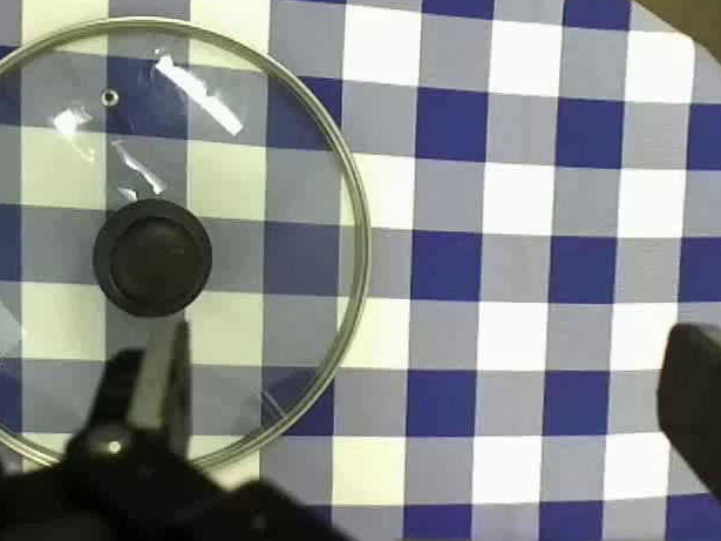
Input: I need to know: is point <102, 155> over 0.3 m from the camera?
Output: yes
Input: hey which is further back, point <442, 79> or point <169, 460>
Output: point <442, 79>
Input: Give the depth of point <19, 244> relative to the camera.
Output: 0.441 m
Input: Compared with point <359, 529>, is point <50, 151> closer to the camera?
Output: yes
